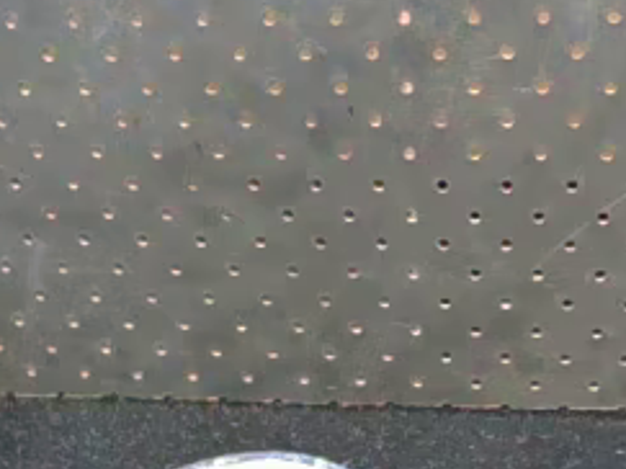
From the lens, the spot at (426, 29) is about 32.0cm away.
Going straight from the spot at (596, 225) to the spot at (622, 45) covers 7.1cm.
distance from the spot at (14, 418) to the spot at (552, 258) is roughly 25.6cm
The distance from the camera to the spot at (622, 45) is 30.3cm.
The spot at (596, 225) sits 32.8cm from the camera.
Seen from the camera, the spot at (14, 418) lies at a depth of 41.1cm.
